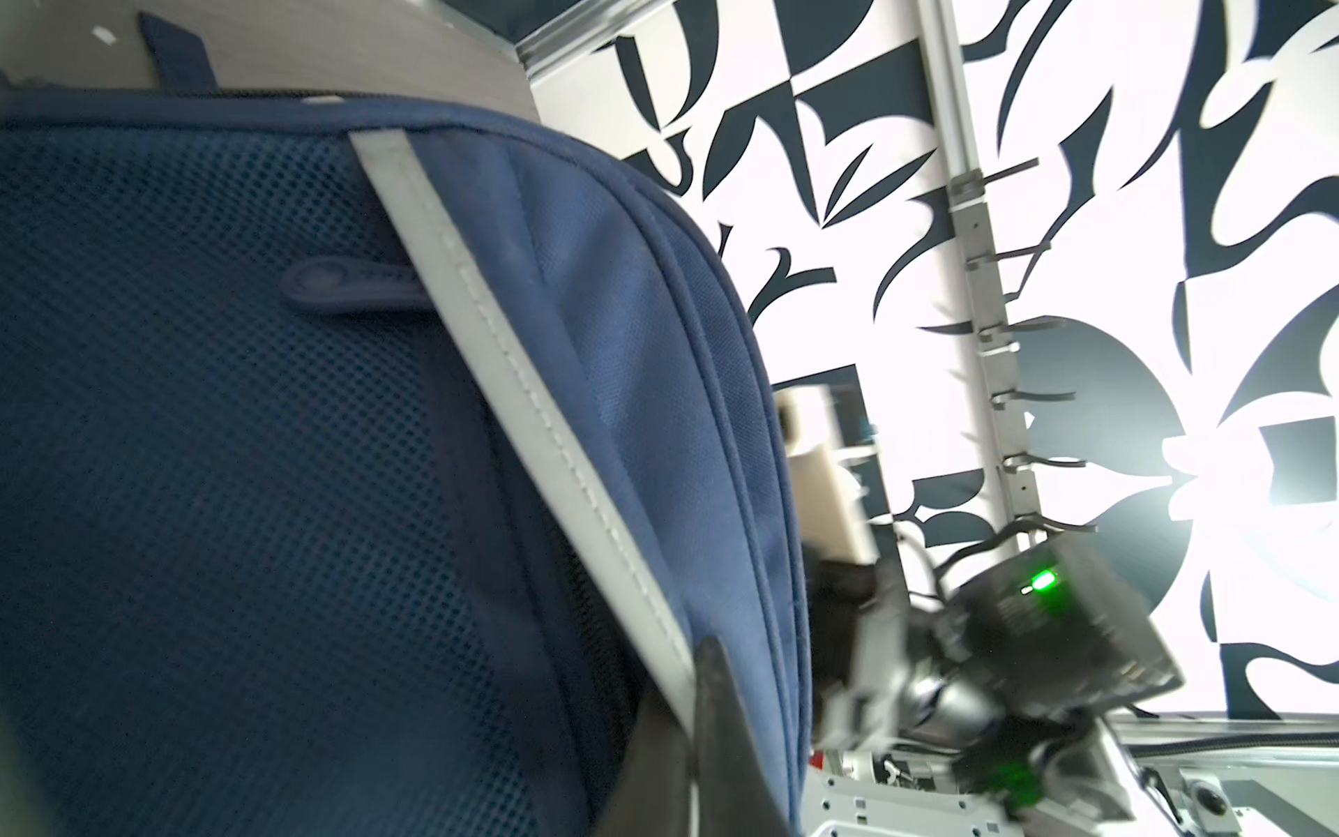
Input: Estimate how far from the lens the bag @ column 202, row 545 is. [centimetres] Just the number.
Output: 7.3
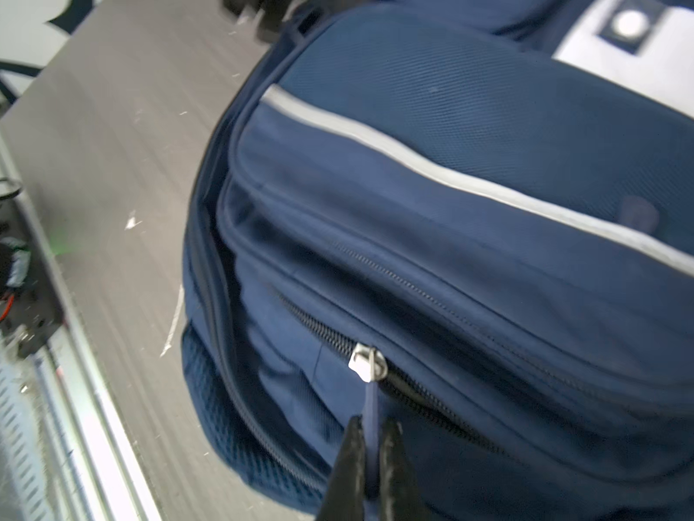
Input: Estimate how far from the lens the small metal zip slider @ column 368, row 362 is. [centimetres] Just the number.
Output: 11.4
